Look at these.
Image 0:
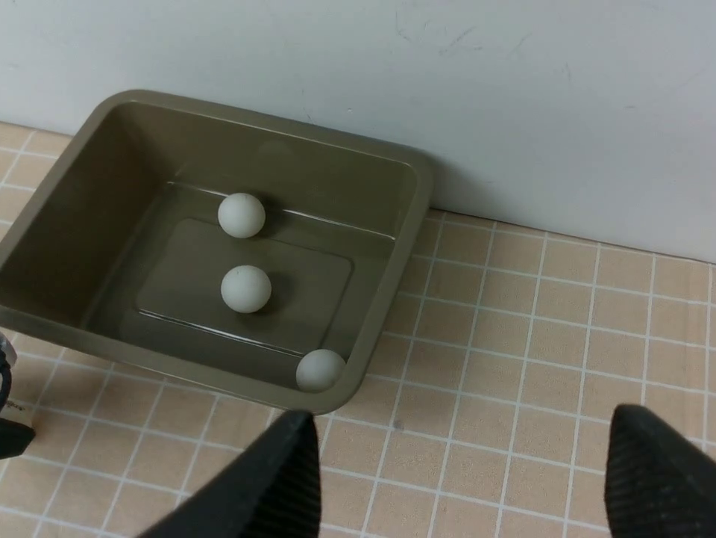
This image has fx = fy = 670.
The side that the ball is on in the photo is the left.
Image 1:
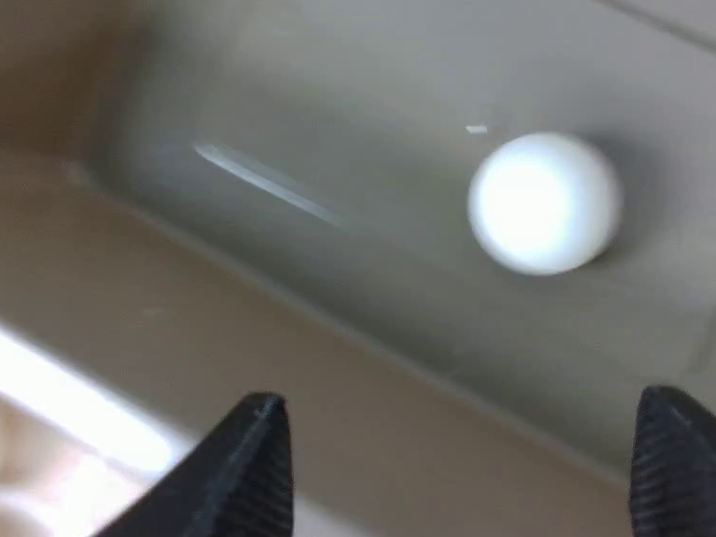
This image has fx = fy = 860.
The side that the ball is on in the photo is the right.
